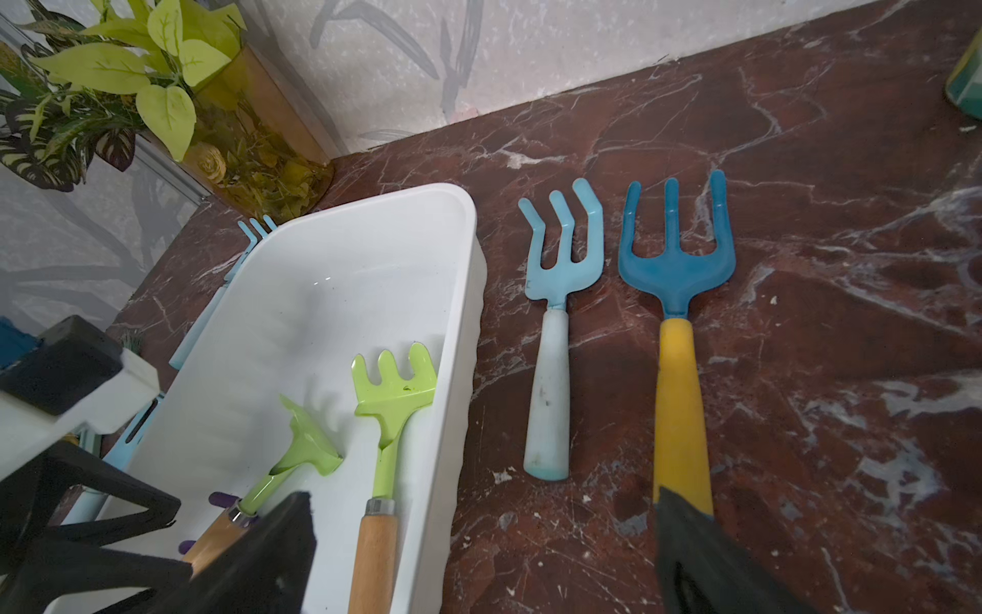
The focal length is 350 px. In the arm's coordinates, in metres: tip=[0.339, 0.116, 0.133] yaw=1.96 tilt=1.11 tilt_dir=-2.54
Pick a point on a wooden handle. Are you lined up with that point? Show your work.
Wooden handle: pixel (373, 580)
Spot straight below the gripper: (567, 538)
Offset right in the image: about -0.107 m
Offset up in the image: about -0.020 m
Image right, in the arm's axes = (cos(yaw), sin(yaw)) = (cos(1.96), sin(1.96)) = (-0.379, 0.925)
Image up, in the arm's axes = (-sin(yaw), cos(yaw)) = (-0.925, -0.379)
Move = offset right * image right + offset up * image up = -0.107 * (-0.379, 0.925) + (-0.020) * (-0.925, -0.379) = (0.059, -0.091) m
Target = tip + move = (0.339, 0.116) + (0.059, -0.091) = (0.398, 0.025) m
Length of the move = sqrt(0.059^2 + (-0.091)^2) = 0.108 m
Lined up (within 0.02 m)? 0.108 >= 0.02, so no
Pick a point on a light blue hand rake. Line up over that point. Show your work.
Light blue hand rake: pixel (571, 276)
Spot straight below the gripper: (567, 538)
Offset right in the image: about 0.026 m
Offset up in the image: about 0.158 m
Image right, in the arm's axes = (cos(yaw), sin(yaw)) = (cos(1.96), sin(1.96)) = (-0.379, 0.925)
Image up, in the arm's axes = (-sin(yaw), cos(yaw)) = (-0.925, -0.379)
Move = offset right * image right + offset up * image up = 0.026 * (-0.379, 0.925) + 0.158 * (-0.925, -0.379) = (-0.156, -0.036) m
Target = tip + move = (0.339, 0.116) + (-0.156, -0.036) = (0.183, 0.080) m
Length of the move = sqrt((-0.156)^2 + (-0.036)^2) = 0.160 m
Lined up to begin with (within 0.02 m)? 0.160 >= 0.02, so no
